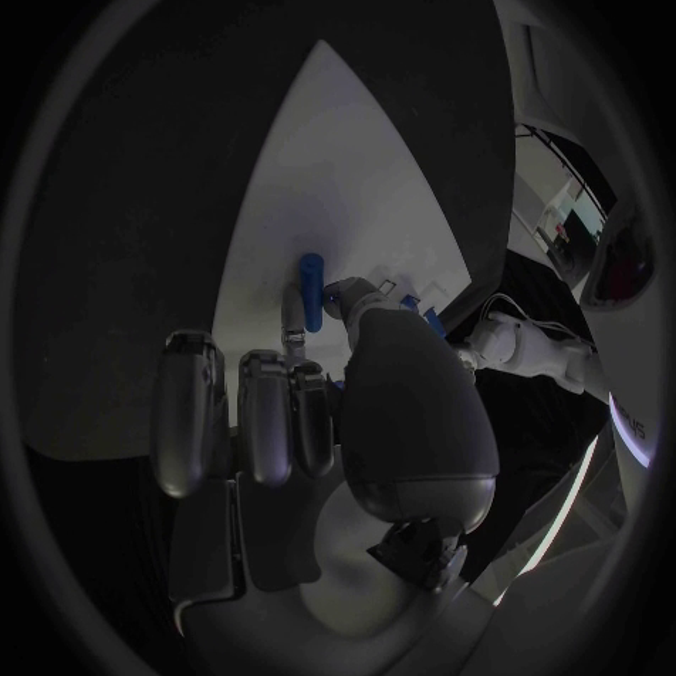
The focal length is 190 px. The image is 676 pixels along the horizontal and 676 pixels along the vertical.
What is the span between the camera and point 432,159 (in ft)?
0.337

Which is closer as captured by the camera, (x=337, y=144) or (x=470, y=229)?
(x=337, y=144)

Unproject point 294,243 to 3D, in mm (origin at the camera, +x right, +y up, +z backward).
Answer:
(-26, 46, -110)

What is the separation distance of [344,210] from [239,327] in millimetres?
104

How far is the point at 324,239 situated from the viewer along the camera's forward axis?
118 mm

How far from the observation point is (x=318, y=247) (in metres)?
0.121

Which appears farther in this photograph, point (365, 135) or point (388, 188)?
point (388, 188)

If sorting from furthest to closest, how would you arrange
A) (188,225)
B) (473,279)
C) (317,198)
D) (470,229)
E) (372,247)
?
(473,279) → (470,229) → (372,247) → (317,198) → (188,225)

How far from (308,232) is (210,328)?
0.301 ft

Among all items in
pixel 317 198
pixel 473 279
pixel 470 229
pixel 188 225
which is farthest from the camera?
pixel 473 279

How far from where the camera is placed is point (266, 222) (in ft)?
0.300

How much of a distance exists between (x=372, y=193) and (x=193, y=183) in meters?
0.100

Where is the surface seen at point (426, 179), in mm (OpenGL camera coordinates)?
(66, 93, -114)

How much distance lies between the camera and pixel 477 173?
0.412 feet

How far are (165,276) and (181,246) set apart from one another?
0.79 inches

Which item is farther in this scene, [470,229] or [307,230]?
[470,229]

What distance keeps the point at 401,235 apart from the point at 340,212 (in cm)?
6.4

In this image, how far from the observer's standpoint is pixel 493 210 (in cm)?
17.8

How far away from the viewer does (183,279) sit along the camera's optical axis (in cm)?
8.9

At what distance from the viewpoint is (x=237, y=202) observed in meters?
0.078

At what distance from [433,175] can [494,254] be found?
0.975 ft

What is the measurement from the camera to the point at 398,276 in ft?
0.618

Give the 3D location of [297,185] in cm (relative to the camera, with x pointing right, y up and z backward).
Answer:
(-2.0, 6.3, -8.5)
